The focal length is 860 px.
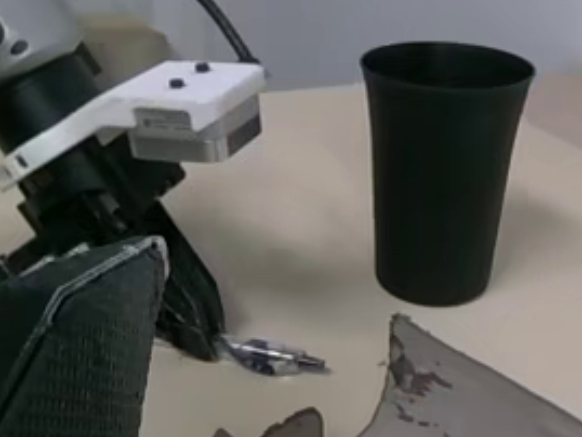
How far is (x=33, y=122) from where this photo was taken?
34.4 cm

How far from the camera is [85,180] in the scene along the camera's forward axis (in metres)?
0.343

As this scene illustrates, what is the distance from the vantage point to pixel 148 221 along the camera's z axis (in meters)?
0.369

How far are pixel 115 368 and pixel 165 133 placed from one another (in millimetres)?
237

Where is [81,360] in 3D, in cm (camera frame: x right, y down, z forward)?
(-1.8, 1.3, 7.8)

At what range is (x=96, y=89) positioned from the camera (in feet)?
1.170

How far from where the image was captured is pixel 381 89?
0.386m

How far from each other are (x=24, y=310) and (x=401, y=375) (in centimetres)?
25.9

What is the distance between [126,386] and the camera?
89mm

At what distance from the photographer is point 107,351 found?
0.274 feet

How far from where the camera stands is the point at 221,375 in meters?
0.366

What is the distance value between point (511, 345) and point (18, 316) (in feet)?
1.126

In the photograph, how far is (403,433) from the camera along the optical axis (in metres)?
0.320

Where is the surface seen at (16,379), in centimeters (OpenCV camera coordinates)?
(-2.1, 1.2, 6.8)

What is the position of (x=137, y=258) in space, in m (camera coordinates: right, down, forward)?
(-0.016, 0.004, 0.093)
